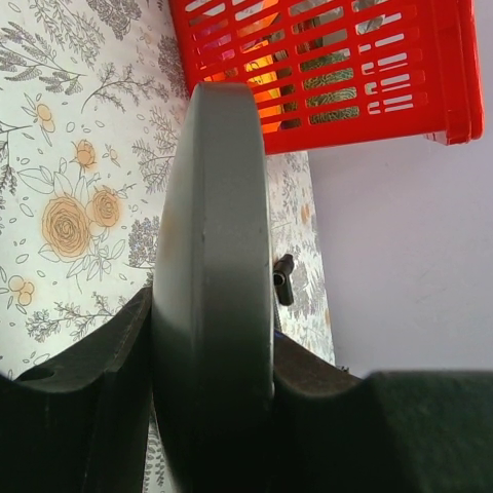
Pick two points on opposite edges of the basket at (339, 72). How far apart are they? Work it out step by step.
Physical size ≈ 25.3 cm
Edge pixels: (185, 77), (479, 77)
Apparent size = 479 − 185 = 294 px
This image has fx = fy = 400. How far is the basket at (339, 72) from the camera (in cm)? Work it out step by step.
Distance from the camera = focal length × physical size ÷ apparent size = 400 × 25.3 ÷ 294 = 34.4 cm
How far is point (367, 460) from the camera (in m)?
0.037
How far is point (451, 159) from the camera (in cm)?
79.8
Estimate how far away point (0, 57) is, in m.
0.223
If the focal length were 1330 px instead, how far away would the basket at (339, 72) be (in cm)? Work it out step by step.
Distance from the camera = focal length × physical size ÷ apparent size = 1330 × 25.3 ÷ 294 = 114.5 cm
